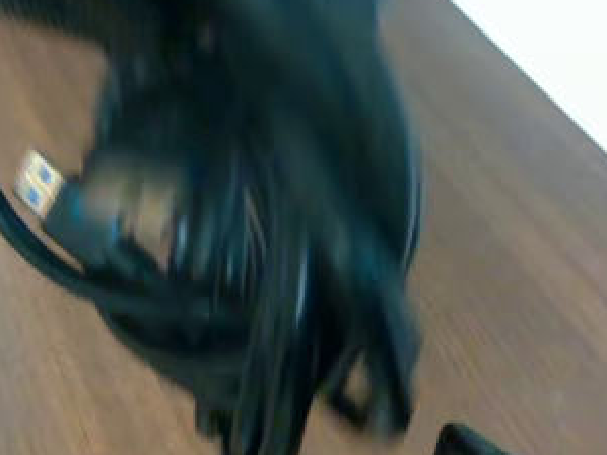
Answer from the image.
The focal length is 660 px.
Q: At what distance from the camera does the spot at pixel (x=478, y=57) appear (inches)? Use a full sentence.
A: In camera coordinates, the spot at pixel (x=478, y=57) has a depth of 25.7 in.
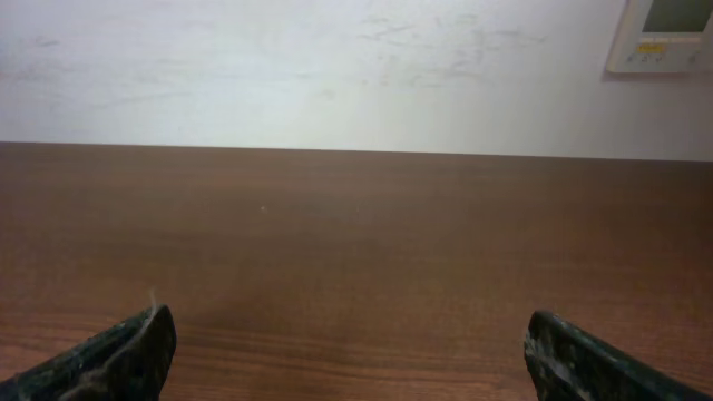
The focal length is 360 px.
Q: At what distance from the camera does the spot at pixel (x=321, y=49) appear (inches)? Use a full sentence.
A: In camera coordinates, the spot at pixel (x=321, y=49) has a depth of 21.7 in.
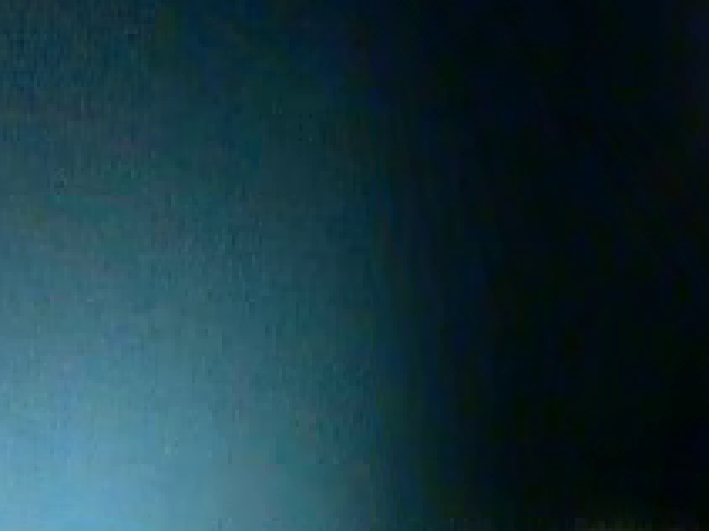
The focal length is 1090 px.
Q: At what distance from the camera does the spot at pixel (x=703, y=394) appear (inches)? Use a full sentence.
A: In camera coordinates, the spot at pixel (x=703, y=394) has a depth of 13.8 in.
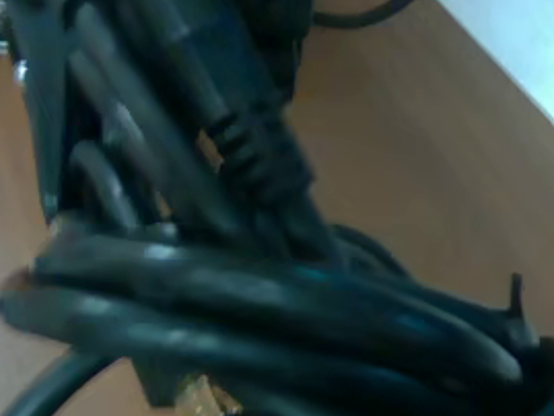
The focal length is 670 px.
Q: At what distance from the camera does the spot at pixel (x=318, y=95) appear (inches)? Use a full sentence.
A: In camera coordinates, the spot at pixel (x=318, y=95) has a depth of 27.9 in.
